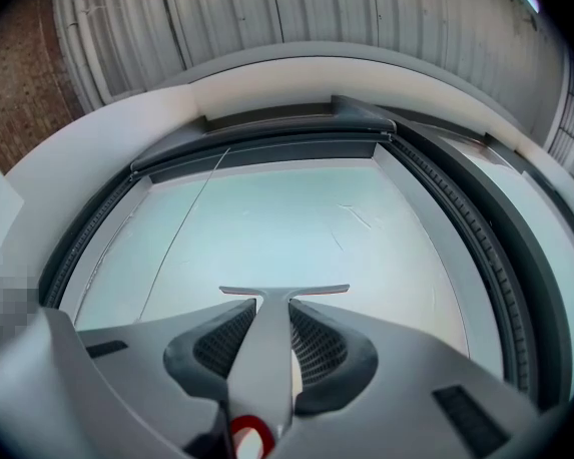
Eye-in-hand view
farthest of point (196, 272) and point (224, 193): Point (224, 193)
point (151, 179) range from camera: 427 millimetres
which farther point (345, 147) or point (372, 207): Point (345, 147)
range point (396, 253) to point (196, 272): 314 millimetres
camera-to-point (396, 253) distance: 209 millimetres
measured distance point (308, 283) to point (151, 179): 635 millimetres
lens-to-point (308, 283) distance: 196 millimetres
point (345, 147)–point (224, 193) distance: 336 millimetres
